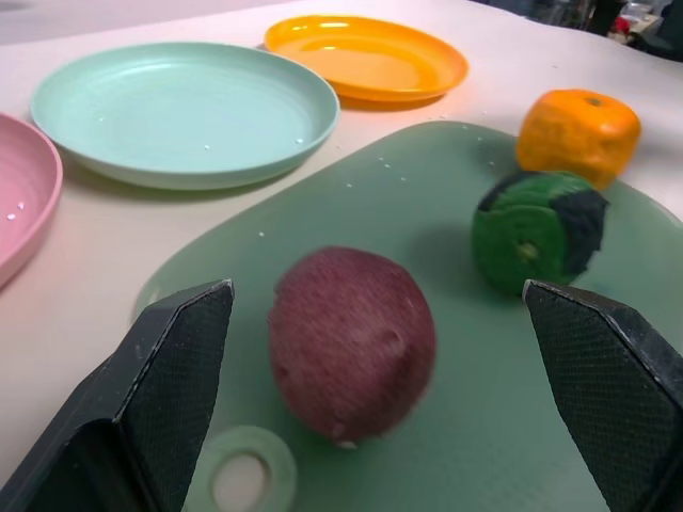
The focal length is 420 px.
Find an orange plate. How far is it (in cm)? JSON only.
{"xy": [374, 59], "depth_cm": 43.3}
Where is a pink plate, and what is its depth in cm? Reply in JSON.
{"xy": [29, 159], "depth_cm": 23.3}
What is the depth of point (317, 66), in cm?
39.9
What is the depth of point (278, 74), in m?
0.349
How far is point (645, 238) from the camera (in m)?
0.256
